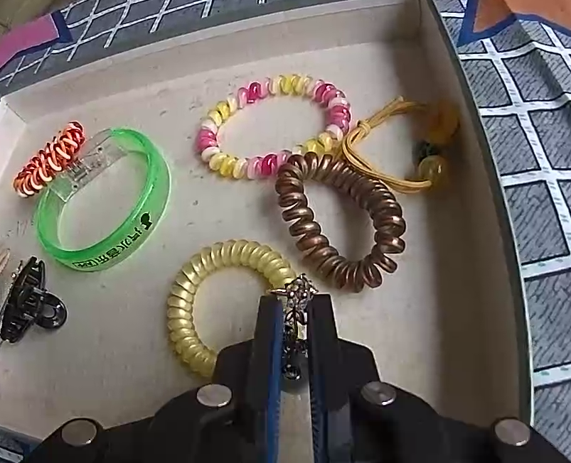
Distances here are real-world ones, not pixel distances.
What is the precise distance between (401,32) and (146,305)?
0.183 metres

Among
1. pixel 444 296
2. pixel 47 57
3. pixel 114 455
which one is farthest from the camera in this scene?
pixel 47 57

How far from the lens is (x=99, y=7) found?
0.345 meters

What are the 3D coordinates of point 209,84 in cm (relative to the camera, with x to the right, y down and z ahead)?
(-4.3, -8.2, 23.3)

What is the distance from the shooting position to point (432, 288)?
147 millimetres

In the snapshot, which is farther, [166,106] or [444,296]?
[166,106]

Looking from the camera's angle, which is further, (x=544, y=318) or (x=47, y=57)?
(x=47, y=57)

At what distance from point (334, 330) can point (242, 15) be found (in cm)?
17.8

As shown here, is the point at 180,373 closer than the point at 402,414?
No

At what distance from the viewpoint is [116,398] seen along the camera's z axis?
158mm

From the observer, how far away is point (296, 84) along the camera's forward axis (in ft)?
0.675

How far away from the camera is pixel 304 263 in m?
0.163

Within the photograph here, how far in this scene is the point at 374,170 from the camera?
6.30 inches

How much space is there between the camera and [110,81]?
246mm

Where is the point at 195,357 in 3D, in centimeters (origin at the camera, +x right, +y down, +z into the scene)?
(-3.2, 4.6, 15.1)

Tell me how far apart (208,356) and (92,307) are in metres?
0.067

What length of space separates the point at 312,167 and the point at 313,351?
3.46 inches

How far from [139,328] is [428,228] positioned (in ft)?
0.395

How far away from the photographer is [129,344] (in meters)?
0.167

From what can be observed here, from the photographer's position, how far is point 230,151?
0.661 feet

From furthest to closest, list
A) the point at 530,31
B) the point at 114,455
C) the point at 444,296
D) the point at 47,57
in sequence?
1. the point at 47,57
2. the point at 530,31
3. the point at 444,296
4. the point at 114,455

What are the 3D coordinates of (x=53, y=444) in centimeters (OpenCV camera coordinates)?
(-4.1, 3.9, 6.3)

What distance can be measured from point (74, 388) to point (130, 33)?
0.263 metres
